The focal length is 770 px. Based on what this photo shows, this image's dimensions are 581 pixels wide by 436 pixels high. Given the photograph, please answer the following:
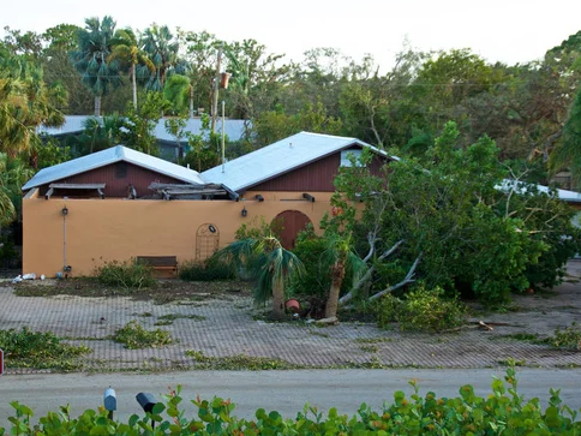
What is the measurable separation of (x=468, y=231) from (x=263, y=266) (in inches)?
209

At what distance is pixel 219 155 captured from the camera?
3959cm

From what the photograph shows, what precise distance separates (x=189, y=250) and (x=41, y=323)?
8.22 meters

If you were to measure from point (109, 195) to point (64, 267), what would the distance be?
4777mm

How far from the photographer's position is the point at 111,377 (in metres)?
12.7

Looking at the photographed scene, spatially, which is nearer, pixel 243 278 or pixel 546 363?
pixel 546 363

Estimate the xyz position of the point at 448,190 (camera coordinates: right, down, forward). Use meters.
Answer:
(3.94, -0.69, 19.28)

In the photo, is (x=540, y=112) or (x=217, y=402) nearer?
(x=217, y=402)

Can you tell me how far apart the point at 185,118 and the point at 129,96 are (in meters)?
18.1

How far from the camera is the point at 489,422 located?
5562 mm

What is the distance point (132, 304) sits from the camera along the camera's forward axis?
1977 cm

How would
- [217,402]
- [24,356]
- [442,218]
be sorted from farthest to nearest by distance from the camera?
1. [442,218]
2. [24,356]
3. [217,402]

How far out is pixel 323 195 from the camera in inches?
1079

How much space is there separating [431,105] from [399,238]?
26.0 metres

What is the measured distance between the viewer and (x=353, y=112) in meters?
43.3

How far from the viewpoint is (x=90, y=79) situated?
53246mm

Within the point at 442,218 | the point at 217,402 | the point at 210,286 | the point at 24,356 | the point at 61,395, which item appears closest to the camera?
the point at 217,402

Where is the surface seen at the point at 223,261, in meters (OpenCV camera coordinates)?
(-1.59, 1.03, 18.37)

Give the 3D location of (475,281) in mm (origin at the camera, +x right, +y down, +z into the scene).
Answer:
(4582, 1572, 19045)

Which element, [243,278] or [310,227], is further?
[243,278]

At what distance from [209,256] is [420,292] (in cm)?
935

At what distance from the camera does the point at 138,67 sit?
53.7 m

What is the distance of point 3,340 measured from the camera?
13915 mm
